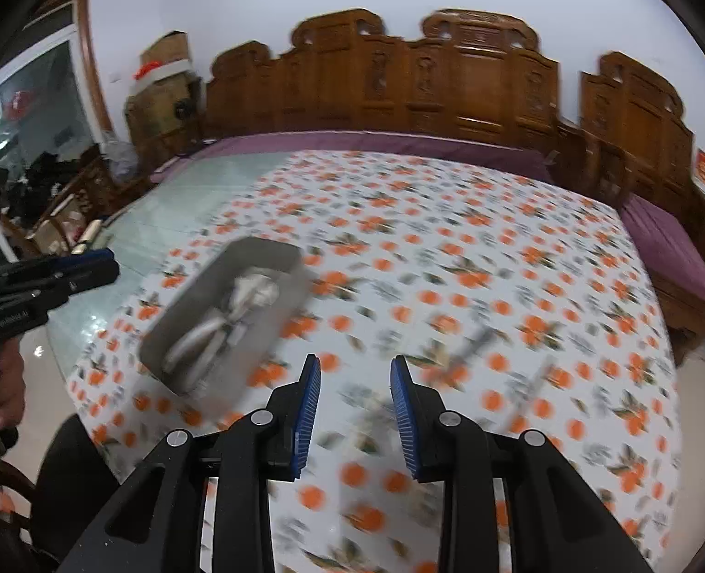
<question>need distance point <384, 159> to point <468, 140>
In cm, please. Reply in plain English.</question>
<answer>69.1 cm</answer>
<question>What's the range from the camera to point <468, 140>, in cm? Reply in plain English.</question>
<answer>104.5 cm, roughly.</answer>
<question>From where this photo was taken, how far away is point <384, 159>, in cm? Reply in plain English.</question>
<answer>Estimated at 62.2 cm.</answer>
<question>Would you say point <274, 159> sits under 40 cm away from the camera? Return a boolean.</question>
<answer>false</answer>
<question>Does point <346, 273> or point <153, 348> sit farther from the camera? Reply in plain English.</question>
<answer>That's point <346, 273>.</answer>
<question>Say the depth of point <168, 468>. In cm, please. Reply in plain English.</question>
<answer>The depth is 4.6 cm.</answer>
